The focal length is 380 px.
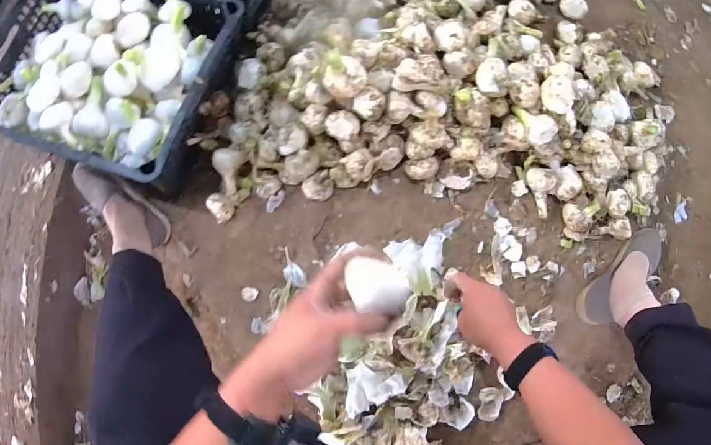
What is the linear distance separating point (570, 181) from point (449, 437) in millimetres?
480

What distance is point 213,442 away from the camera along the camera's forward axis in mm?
253

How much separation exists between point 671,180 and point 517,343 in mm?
565

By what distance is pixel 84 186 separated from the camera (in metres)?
0.591

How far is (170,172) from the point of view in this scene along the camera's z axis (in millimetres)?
645

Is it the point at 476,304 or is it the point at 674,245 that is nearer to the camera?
the point at 476,304

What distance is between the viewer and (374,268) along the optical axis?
306 mm

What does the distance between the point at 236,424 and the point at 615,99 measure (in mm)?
706

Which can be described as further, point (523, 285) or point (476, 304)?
point (523, 285)

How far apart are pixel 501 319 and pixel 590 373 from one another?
0.350 metres

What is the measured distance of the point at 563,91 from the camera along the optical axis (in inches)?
17.60

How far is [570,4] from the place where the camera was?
23.25 inches

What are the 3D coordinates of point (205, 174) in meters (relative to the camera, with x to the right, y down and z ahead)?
(-0.270, -0.093, 0.650)

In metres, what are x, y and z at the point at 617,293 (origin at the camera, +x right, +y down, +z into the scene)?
(0.416, 0.097, 0.492)

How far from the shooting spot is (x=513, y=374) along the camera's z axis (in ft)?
1.144

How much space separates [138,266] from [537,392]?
58.0 cm

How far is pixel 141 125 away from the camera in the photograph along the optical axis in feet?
1.539

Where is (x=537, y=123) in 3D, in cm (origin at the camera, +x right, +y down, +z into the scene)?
(25.3, -14.8, 48.5)

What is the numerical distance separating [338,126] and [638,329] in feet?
1.675

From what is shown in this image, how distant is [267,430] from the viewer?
0.279 m
